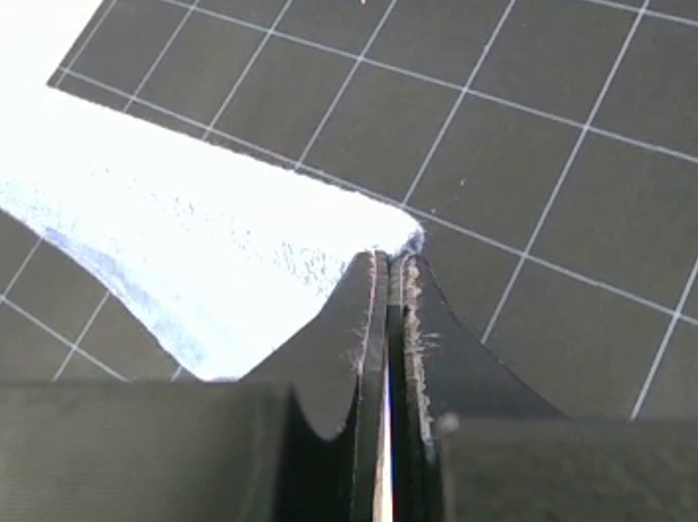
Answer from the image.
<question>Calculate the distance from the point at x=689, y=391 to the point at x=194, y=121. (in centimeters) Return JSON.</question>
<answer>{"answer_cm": 47}</answer>
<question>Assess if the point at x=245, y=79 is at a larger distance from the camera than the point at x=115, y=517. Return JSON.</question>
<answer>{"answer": true}</answer>
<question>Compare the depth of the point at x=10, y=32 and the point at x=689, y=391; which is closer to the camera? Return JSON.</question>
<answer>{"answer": "point at x=689, y=391"}</answer>
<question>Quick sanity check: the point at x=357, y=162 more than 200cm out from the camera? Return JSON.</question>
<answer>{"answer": false}</answer>
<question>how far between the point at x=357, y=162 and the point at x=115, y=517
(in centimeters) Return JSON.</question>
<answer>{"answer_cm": 60}</answer>
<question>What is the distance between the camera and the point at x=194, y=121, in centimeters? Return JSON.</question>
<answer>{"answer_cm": 70}</answer>
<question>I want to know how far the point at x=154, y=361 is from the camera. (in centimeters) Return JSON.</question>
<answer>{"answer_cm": 64}</answer>
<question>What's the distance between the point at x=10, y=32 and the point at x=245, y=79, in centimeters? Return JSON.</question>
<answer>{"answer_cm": 29}</answer>
